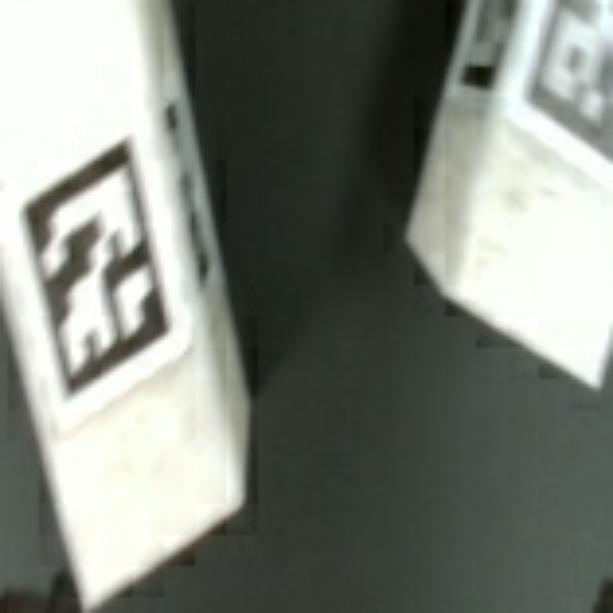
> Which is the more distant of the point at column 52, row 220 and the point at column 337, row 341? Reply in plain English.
As for the point at column 52, row 220 and the point at column 337, row 341, the farther away is the point at column 337, row 341.
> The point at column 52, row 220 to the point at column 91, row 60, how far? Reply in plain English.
Taking depth into account, the point at column 52, row 220 and the point at column 91, row 60 are 1.6 cm apart.
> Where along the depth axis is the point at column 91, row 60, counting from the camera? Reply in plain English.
The range from the camera to the point at column 91, row 60 is 9.8 cm.
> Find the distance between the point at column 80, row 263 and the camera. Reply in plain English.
The photo places the point at column 80, row 263 at a depth of 10.2 cm.
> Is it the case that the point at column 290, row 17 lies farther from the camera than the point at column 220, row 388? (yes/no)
Yes.
